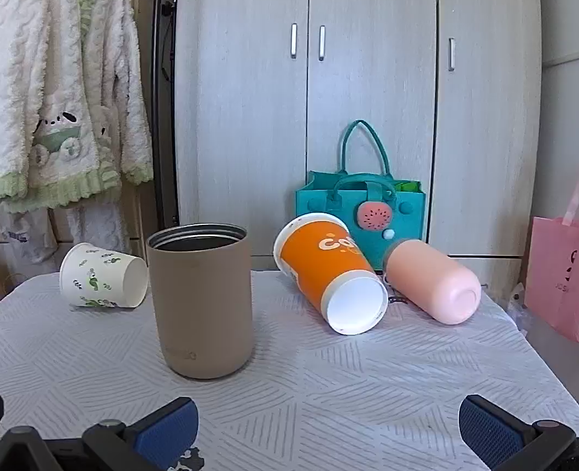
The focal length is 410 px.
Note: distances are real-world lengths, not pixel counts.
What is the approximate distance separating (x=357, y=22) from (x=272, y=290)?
86.3cm

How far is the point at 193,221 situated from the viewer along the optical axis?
112.4 centimetres

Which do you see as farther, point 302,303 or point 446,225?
point 446,225

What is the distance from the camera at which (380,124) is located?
3.484ft

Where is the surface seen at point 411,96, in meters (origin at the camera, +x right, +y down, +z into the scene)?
(0.321, -0.393, 1.041)

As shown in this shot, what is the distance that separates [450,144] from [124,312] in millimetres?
980

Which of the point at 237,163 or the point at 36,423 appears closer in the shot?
the point at 36,423

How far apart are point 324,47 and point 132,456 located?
1098mm

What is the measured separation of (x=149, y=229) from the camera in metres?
1.319

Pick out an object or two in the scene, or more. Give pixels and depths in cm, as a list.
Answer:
- teal felt bag (361, 211): 88.6 cm
- orange cup (331, 274): 35.5 cm
- wardrobe doors (361, 64): 102.0 cm
- tan tumbler (202, 299): 26.8 cm
- pink paper bag (574, 283): 77.3 cm
- pink cup (432, 283): 36.8 cm

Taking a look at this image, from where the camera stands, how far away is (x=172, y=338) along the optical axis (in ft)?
0.916

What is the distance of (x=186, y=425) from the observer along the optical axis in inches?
4.37

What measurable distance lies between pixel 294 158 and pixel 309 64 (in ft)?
0.865

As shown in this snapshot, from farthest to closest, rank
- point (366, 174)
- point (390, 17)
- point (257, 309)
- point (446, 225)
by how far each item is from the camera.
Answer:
point (446, 225)
point (390, 17)
point (366, 174)
point (257, 309)

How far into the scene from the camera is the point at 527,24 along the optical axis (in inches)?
38.29

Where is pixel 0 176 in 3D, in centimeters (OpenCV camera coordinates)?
(-54.5, -13.7, 62.4)

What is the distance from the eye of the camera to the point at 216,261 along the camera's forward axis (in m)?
0.263

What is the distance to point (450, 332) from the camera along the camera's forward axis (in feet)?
1.177
